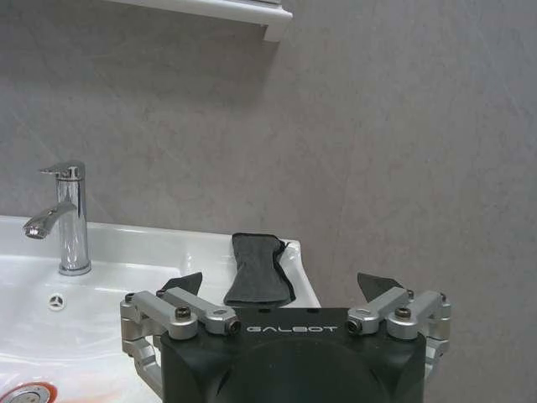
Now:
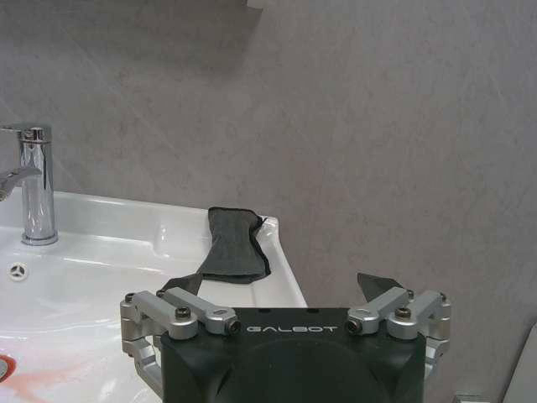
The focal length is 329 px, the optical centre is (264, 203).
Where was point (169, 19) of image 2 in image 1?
[191, 57]
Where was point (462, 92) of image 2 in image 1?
[480, 110]
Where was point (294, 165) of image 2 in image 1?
[314, 189]
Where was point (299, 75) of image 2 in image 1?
[316, 102]
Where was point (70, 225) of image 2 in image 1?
[102, 254]
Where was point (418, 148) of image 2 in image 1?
[437, 167]
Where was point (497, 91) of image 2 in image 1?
[516, 108]
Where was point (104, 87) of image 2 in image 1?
[131, 123]
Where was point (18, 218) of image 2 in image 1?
[55, 250]
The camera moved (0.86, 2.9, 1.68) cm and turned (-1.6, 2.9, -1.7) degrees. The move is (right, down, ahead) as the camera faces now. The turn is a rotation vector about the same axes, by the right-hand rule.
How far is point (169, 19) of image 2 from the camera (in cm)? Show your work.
In image 1: (191, 57)
Lens distortion: small
Corrected for the turn = (191, 57) rotated by (1.6, -2.9, 1.7) degrees = (177, 42)
Parallax in y = 42 - 19 = 23 px
Pixels from centre = 42 - 203 = -161 px
Depth = (focal length × move down - pixels from centre × move ahead) / parallax = (329 × 2.9 - (-161) × 1.68) / 23 = (954.1 - (-270.48)) / 23 = 1224.58 / 23 = 53.2 cm
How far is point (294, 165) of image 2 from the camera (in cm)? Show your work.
In image 1: (314, 189)
Lens distortion: small
Corrected for the turn = (314, 189) rotated by (1.6, -2.9, 1.7) degrees = (298, 181)
Parallax in y = 181 - 165 = 16 px
Pixels from centre = 181 - 203 = -22 px
Depth = (focal length × move down - pixels from centre × move ahead) / parallax = (329 × 2.9 - (-22) × 1.68) / 16 = (954.1 - (-36.96)) / 16 = 991.06 / 16 = 61.9 cm
